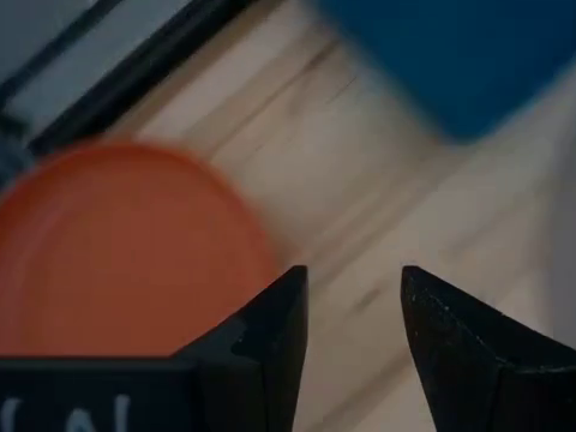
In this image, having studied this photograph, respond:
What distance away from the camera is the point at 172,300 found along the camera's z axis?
0.24m

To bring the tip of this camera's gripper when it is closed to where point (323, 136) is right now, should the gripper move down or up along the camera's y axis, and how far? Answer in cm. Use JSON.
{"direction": "up", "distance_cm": 6.9}

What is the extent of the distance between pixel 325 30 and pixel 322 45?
1.1cm

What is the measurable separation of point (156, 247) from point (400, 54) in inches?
7.59

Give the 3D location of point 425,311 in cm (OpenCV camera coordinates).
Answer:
(3.1, 2.1, 8.4)

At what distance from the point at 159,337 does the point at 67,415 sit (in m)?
0.21

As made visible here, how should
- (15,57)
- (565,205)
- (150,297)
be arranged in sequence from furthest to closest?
(15,57) → (150,297) → (565,205)

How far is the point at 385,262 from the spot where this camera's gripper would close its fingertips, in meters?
0.12

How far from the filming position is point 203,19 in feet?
0.85

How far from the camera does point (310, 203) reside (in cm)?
23.4

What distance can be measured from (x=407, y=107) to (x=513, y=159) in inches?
2.72

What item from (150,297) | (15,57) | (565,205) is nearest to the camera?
(565,205)

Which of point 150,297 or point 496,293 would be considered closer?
point 496,293

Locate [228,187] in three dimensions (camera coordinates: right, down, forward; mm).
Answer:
(-34, -17, 234)

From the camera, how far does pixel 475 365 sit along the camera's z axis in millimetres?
63

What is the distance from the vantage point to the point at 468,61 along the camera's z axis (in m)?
0.23

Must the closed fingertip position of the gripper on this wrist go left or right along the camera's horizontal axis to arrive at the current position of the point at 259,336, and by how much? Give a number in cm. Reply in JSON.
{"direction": "left", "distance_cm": 2.6}

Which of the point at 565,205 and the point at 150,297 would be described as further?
the point at 150,297

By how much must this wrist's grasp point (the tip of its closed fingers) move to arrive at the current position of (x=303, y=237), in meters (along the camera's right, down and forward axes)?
(-0.011, -0.008, 0.124)

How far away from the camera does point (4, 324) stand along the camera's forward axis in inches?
9.76

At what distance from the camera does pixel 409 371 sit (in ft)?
0.69

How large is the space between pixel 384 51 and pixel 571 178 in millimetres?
135

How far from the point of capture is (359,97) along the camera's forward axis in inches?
9.43

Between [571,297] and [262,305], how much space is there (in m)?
0.20

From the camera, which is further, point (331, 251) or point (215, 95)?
point (215, 95)

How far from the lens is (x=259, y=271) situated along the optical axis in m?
0.22

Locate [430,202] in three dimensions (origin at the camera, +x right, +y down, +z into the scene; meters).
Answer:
(0.083, -0.008, 0.221)
